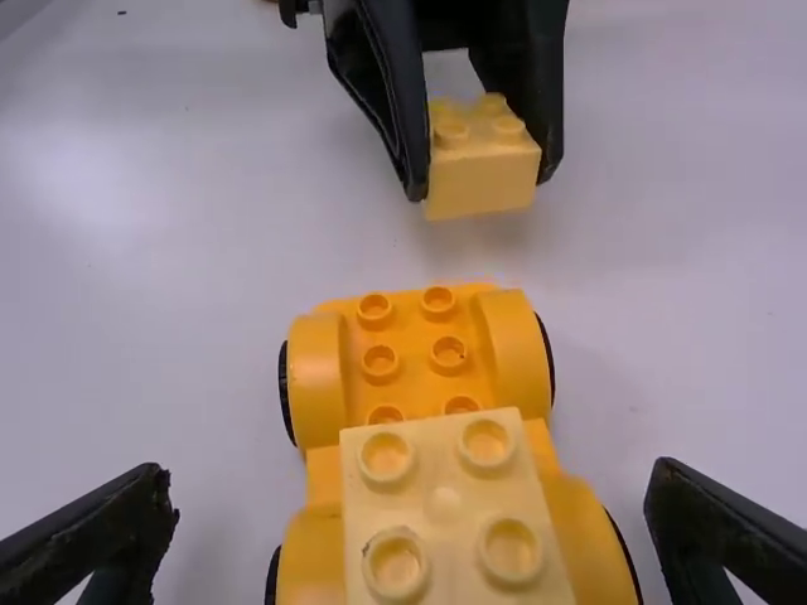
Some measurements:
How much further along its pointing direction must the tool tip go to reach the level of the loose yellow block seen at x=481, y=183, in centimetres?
6.9 cm
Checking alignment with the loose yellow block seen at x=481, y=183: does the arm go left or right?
right
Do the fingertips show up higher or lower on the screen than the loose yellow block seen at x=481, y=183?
lower
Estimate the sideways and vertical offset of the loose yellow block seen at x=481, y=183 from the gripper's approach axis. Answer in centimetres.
right 2.0 cm / up 4.4 cm
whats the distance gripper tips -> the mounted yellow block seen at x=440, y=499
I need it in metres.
0.020 m
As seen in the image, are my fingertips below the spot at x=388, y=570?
no
